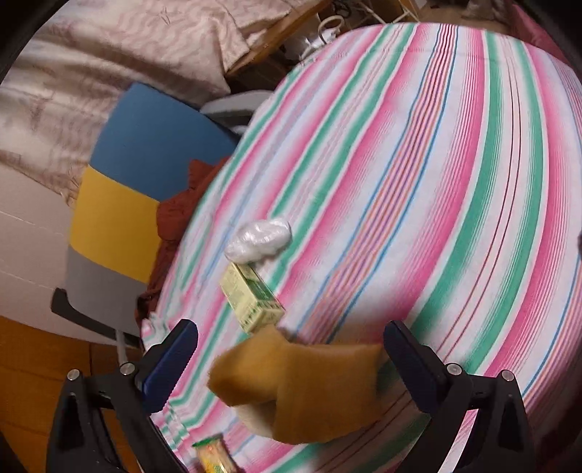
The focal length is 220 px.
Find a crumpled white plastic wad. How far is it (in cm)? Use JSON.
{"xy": [260, 237], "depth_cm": 20.5}
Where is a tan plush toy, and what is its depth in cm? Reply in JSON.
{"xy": [306, 393], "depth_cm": 9.9}
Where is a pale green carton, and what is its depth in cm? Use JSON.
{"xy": [250, 298], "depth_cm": 19.3}
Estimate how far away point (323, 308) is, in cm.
17.7
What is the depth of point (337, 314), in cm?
16.8
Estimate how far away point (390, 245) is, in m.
0.154
